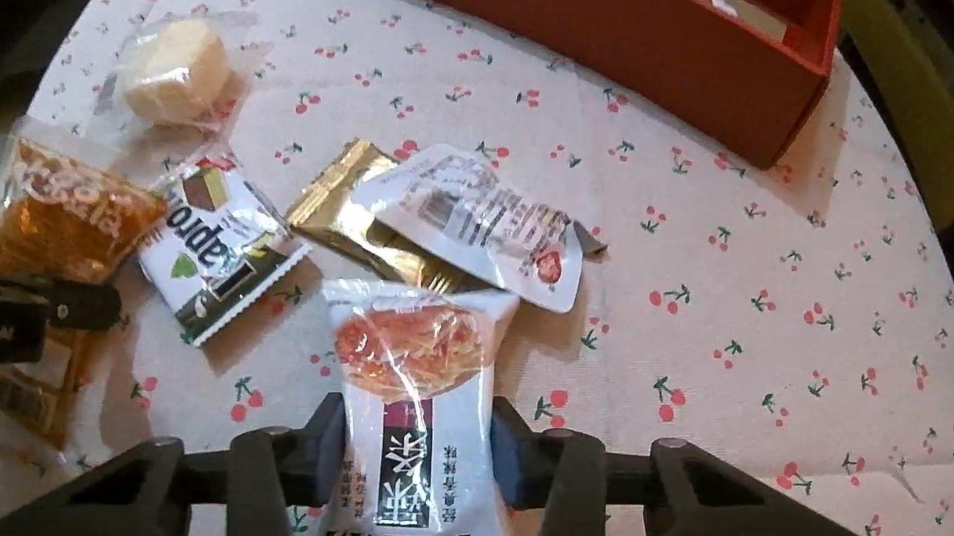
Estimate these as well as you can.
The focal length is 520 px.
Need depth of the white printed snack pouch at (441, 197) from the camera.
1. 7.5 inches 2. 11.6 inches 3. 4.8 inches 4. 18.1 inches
1. 7.5 inches
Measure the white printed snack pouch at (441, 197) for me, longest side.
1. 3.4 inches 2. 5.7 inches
1. 3.4 inches
